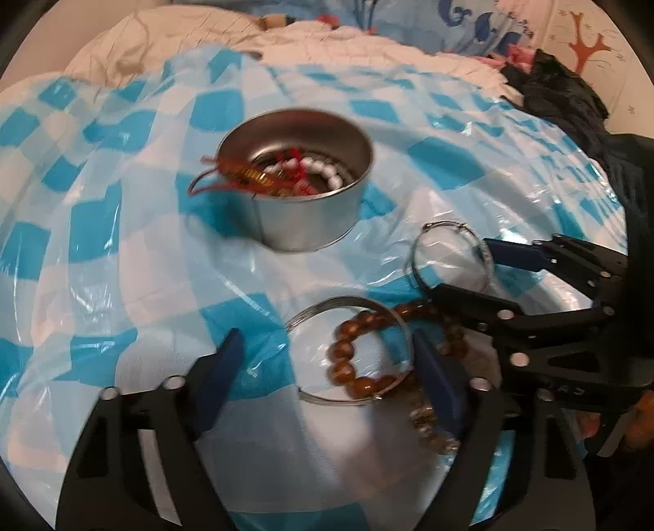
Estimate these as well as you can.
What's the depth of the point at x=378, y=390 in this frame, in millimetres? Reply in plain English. 106 mm, roughly.
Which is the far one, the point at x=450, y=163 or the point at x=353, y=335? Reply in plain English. That's the point at x=450, y=163.
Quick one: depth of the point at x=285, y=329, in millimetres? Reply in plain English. I'd estimate 123 mm.
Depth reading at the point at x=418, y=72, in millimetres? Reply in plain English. The camera is 381 mm from the point at x=418, y=72.
